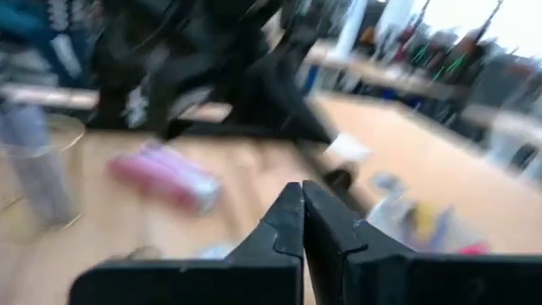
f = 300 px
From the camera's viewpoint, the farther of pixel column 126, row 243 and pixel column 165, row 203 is pixel column 165, row 203.
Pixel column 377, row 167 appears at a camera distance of 731 millimeters.
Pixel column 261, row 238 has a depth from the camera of 66 millimeters.
